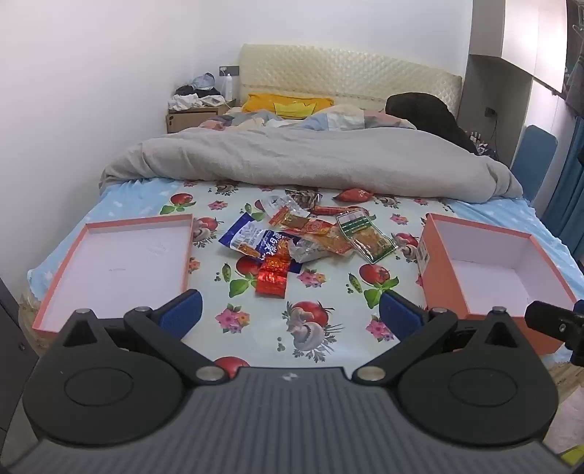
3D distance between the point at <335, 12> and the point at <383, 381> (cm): 233
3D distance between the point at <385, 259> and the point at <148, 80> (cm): 171
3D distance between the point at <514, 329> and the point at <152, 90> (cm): 196
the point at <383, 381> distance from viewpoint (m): 0.06
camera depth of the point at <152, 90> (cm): 146
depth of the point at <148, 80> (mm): 1377
